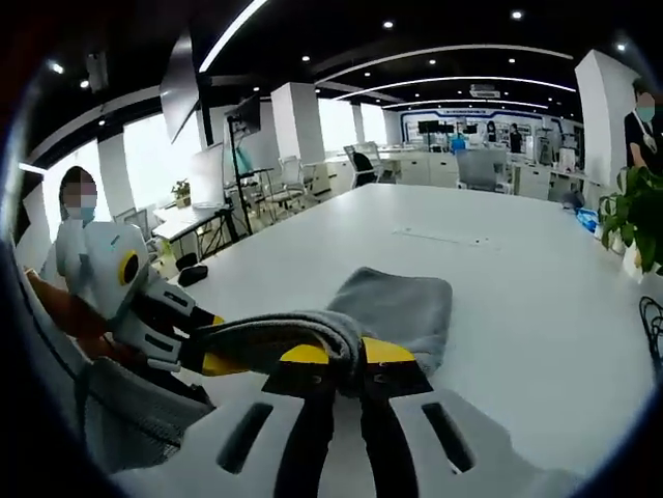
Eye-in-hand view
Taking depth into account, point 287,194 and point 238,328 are 3.25 metres apart.
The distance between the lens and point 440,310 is 0.29 metres.
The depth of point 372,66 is 3.89 metres.
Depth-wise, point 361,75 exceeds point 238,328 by 4.26 metres.
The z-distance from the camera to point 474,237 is 0.51 metres.
